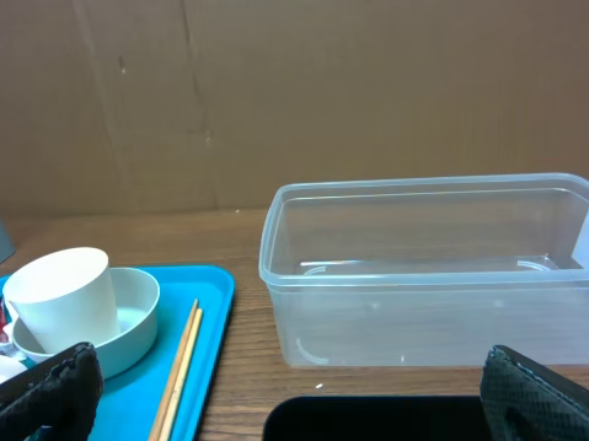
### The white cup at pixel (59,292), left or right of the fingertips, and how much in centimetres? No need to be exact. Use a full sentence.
The left/right displacement of the white cup at pixel (59,292) relative to the tool tip is 19 cm to the left.

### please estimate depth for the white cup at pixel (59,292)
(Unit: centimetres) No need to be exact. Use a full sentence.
The camera sees the white cup at pixel (59,292) at a depth of 32 cm.

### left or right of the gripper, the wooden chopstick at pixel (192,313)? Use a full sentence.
The side of the gripper that the wooden chopstick at pixel (192,313) is on is the left.

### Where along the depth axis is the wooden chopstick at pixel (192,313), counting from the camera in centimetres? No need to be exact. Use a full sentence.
The camera's distance to the wooden chopstick at pixel (192,313) comes out to 40 cm.

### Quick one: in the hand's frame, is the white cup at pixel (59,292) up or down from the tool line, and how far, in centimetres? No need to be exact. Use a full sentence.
The gripper's vertical error to the white cup at pixel (59,292), expressed in its own frame, is 12 cm down.

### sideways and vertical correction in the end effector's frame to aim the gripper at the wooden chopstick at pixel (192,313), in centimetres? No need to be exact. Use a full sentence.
The alignment correction needed for the wooden chopstick at pixel (192,313) in the gripper's own frame is 10 cm to the left and 18 cm down.

